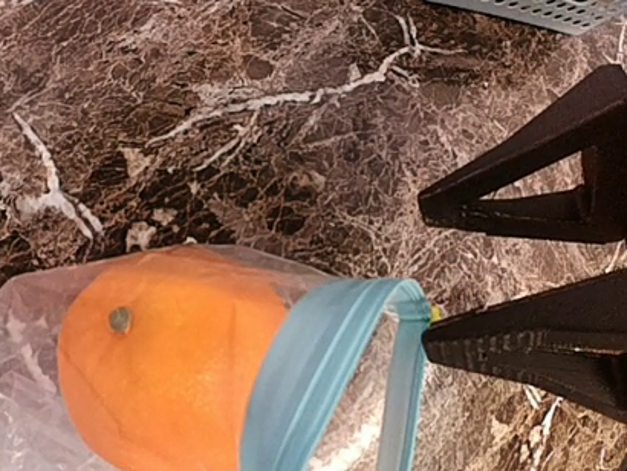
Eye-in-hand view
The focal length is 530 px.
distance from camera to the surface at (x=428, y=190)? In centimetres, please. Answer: 16.8 cm.
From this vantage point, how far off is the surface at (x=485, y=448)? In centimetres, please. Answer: 27.2 cm.
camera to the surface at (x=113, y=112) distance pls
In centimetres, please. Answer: 22.7 cm.
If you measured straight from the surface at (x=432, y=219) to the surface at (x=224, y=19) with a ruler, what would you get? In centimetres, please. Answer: 16.8 cm.
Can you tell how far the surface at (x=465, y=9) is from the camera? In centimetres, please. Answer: 36.0 cm.
